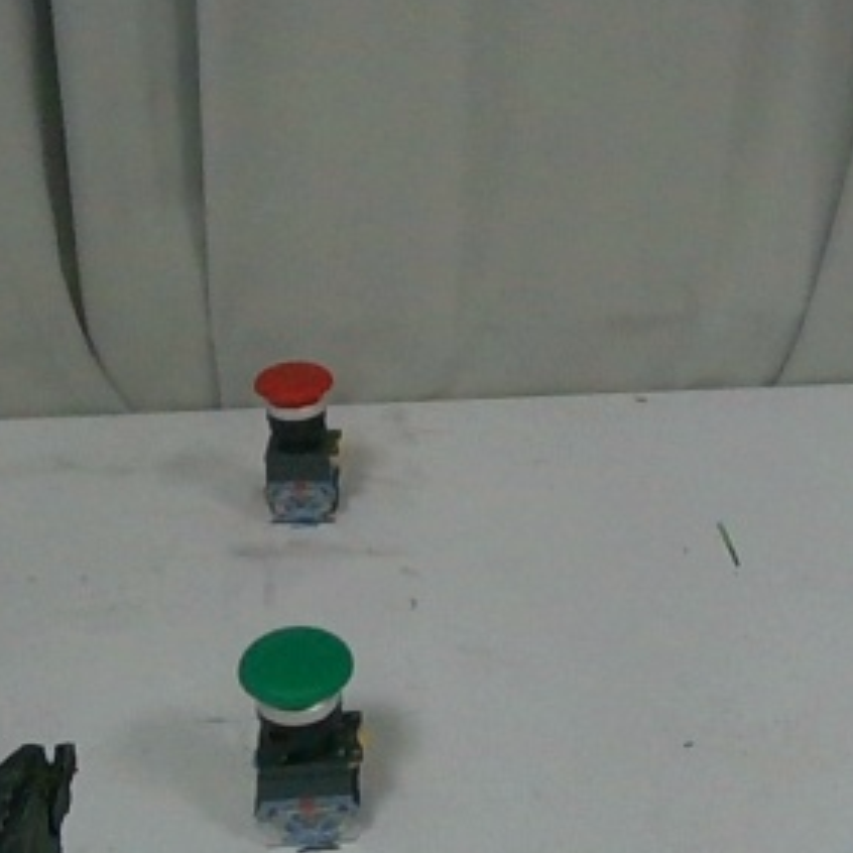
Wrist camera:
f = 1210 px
gripper aperture needed for the green-capped button at (297, 669)? Answer in cm.
Approx. 3.8 centimetres.
Is the red-capped button at (297, 382) nearer the camera than the green-capped button at (297, 669), or is it the reverse?
The green-capped button.
